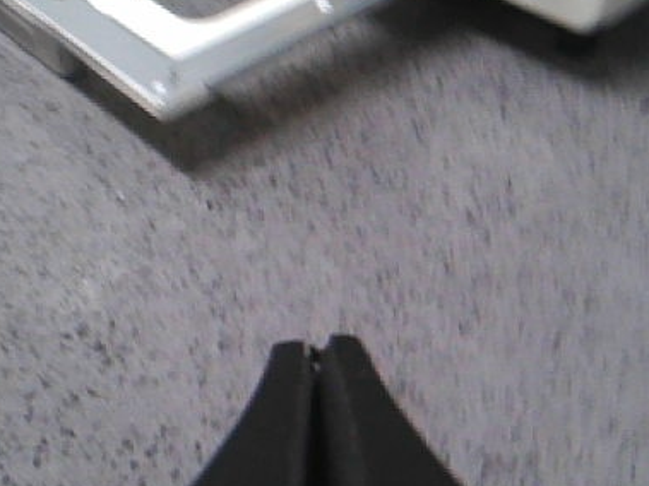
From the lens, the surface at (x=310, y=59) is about 35.3 cm away.
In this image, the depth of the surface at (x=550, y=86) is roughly 34.2 cm.
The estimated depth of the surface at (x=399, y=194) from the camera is 29.2 cm.
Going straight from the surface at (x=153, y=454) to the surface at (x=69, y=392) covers 3.1 cm.
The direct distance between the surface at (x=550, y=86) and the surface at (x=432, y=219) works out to 10.0 cm.
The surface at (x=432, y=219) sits 28.3 cm from the camera.
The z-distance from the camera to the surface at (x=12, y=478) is 21.2 cm.
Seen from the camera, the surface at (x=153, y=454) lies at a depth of 21.7 cm.
